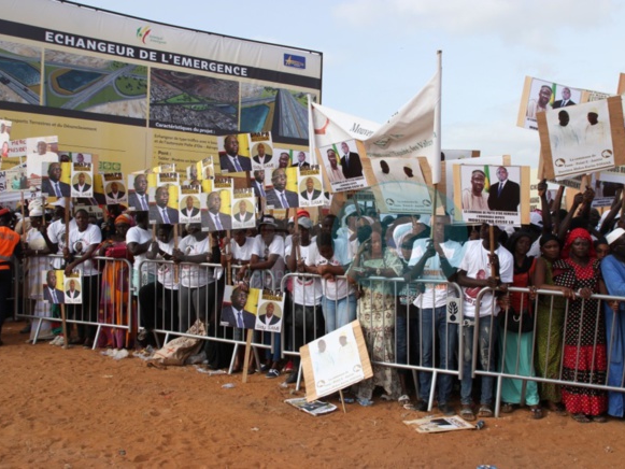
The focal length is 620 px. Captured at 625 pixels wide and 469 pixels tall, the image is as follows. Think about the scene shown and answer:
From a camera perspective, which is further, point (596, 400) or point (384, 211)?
point (384, 211)

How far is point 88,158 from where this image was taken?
38.3 ft

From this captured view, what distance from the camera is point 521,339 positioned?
6512 millimetres

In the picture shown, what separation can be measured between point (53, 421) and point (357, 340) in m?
3.18

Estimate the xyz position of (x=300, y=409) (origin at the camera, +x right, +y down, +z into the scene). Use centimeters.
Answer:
(-13, 186, 656)

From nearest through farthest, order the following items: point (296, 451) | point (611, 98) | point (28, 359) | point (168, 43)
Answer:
point (296, 451) < point (611, 98) < point (28, 359) < point (168, 43)

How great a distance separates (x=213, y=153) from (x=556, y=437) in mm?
15753

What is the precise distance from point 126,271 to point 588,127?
647cm

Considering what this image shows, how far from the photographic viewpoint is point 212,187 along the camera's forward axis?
807 cm

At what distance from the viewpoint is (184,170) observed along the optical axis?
19510 millimetres

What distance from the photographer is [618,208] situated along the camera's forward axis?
311 inches

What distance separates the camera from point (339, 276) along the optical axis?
710 centimetres

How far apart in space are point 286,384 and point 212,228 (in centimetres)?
217

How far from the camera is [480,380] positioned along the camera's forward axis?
676 centimetres

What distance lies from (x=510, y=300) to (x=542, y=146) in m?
1.73

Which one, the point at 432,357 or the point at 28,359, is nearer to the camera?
the point at 432,357

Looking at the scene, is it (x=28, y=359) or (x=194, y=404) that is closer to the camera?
(x=194, y=404)

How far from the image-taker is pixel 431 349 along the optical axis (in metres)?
6.72

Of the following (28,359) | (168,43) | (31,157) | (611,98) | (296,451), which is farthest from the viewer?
(168,43)

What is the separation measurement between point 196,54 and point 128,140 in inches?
142

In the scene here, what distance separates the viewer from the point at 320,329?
7.58 metres

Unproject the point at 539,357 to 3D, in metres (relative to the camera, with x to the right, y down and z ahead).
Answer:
(2.38, 1.29, 6.48)

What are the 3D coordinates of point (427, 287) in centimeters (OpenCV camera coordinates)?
(123, 57, 659)
